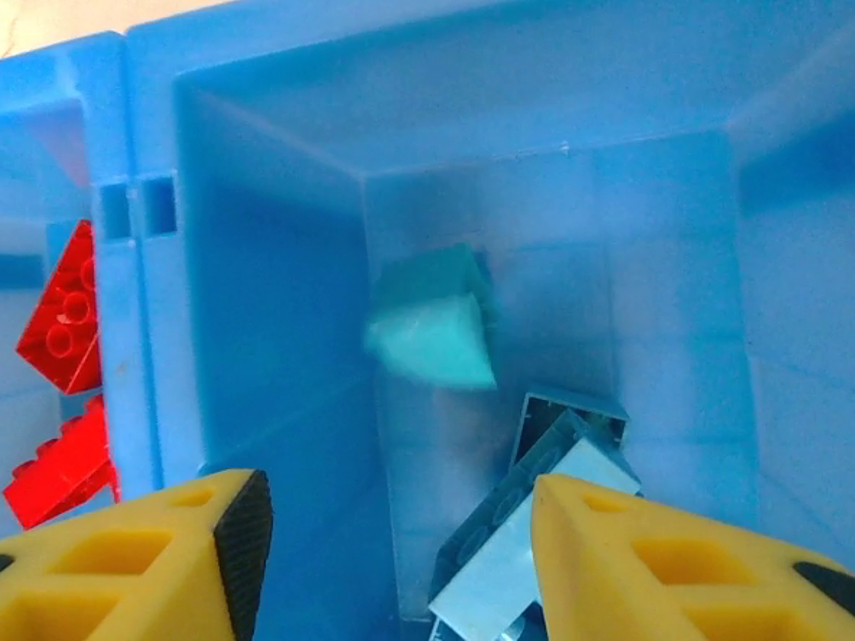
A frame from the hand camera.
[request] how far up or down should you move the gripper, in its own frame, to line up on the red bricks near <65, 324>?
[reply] Down by 0.039 m
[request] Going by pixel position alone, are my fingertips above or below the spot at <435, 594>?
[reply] Above
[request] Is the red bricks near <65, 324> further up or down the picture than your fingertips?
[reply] Up
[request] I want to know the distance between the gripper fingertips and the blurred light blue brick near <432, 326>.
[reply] 0.085 m
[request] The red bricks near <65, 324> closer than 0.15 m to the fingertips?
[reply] No
